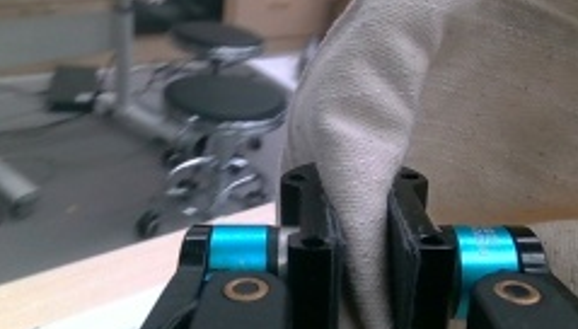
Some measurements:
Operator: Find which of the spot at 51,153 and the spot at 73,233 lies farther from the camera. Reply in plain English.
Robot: The spot at 51,153 is the farther one.
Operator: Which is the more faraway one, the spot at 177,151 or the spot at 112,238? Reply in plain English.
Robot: Farther: the spot at 177,151
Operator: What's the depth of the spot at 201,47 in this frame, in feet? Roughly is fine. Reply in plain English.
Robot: About 6 ft.
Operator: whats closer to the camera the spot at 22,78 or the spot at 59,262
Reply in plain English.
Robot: The spot at 59,262 is closer to the camera.
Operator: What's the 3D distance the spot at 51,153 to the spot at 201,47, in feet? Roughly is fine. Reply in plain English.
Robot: 2 ft or so.
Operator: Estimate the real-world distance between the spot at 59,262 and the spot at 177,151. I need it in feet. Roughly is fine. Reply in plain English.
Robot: Approximately 2 ft.
